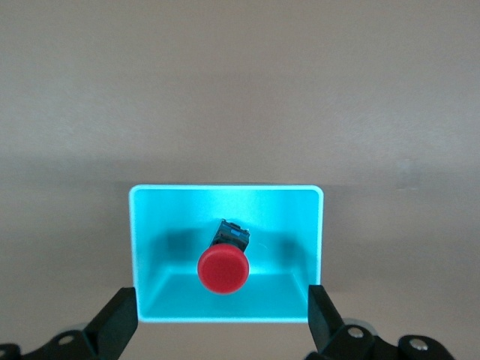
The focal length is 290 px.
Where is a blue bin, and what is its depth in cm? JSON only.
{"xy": [175, 219], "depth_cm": 29.3}
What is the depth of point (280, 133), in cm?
28.2
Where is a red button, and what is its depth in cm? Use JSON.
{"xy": [223, 268], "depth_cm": 21.1}
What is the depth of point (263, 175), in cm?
28.6
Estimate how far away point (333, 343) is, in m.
0.10
